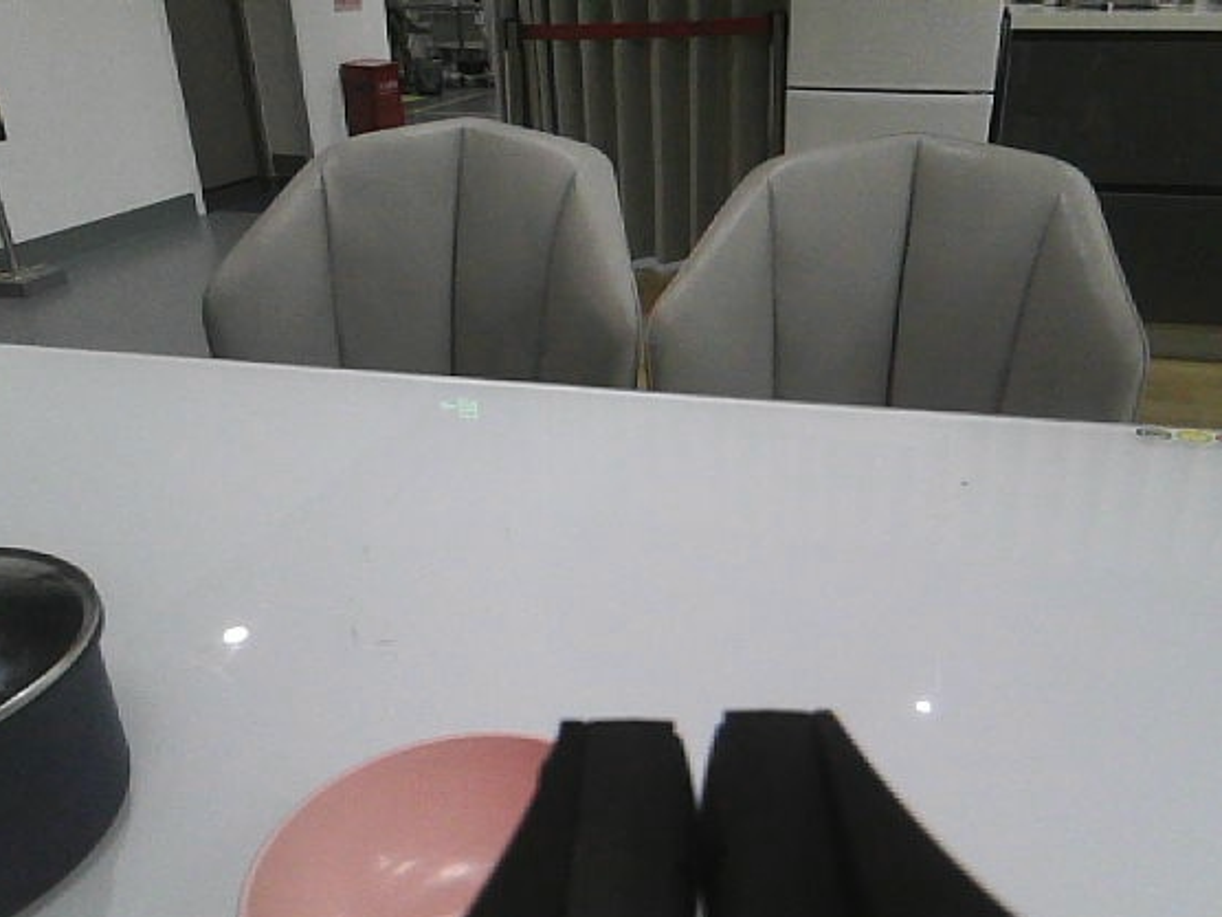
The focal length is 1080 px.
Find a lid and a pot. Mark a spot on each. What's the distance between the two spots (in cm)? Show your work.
Lid: at (36, 605), depth ~ 49.7 cm
Pot: at (51, 746), depth ~ 40.3 cm
Gap in the image plane ~ 7.4 cm
Depth gap = 49.7 - 40.3 = 9.4 cm
Straight-line distance = sqrt(gap in the image plane**2 + depth gap**2) = sqrt(7.4**2 + 9.4**2) = 12.0 cm
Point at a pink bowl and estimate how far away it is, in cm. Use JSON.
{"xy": [368, 878], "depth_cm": 40.0}
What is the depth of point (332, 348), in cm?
123.3
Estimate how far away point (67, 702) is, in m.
0.41
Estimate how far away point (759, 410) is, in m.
0.88
